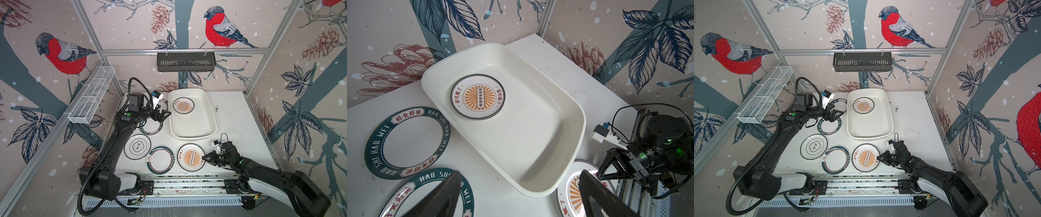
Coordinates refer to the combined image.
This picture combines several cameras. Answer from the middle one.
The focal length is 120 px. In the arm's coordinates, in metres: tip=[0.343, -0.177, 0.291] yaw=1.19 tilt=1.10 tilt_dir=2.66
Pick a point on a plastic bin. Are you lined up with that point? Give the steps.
Plastic bin: at (515, 135)
Spot straight below the gripper: (498, 193)
Error right in the picture ≈ 0.044 m
Error up in the picture ≈ 0.149 m
Picture right, in the arm's axes = (cos(yaw), sin(yaw)) = (cos(1.19), sin(1.19)) = (0.372, 0.928)
Picture up, in the arm's axes = (-sin(yaw), cos(yaw)) = (-0.928, 0.372)
Move = error right · picture right + error up · picture up = 0.044 · (0.372, 0.928) + 0.149 · (-0.928, 0.372) = (-0.122, 0.096) m
New position = tip + move = (0.343, -0.177) + (-0.122, 0.096) = (0.221, -0.081) m
Length of the move = √((-0.122)² + 0.096²) = 0.155 m
Lined up (within 0.02 m)? 0.155 ≥ 0.02, so no
